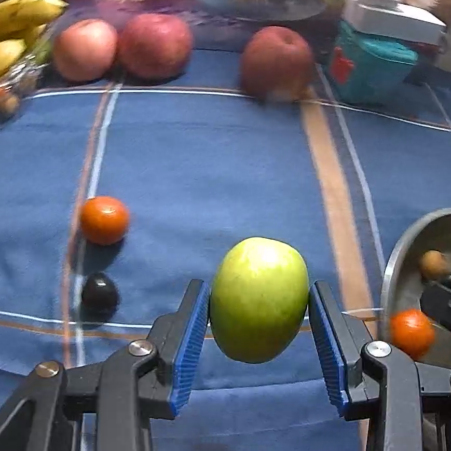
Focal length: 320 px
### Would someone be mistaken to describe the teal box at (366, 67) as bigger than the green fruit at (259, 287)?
No

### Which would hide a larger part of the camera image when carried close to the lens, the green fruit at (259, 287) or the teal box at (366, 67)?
The teal box

